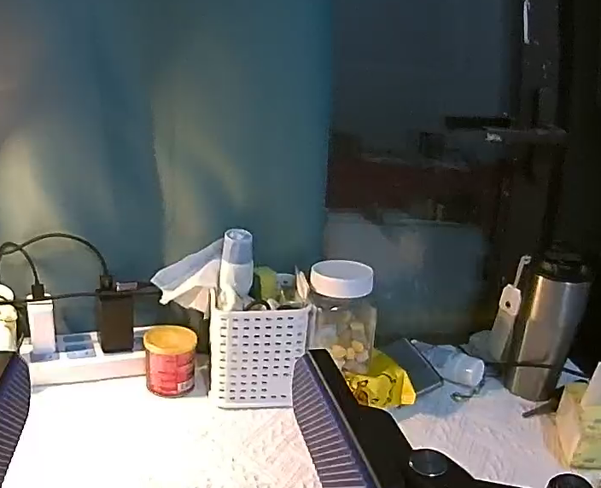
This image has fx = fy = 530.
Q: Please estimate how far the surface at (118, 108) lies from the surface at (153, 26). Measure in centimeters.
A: 9.1 cm
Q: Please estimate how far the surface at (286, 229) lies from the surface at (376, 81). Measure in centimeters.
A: 22.4 cm
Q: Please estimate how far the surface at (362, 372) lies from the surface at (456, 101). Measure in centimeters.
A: 35.6 cm
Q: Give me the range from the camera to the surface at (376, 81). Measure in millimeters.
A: 624 mm
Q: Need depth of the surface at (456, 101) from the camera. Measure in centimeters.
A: 64.5 cm
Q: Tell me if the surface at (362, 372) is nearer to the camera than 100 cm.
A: yes
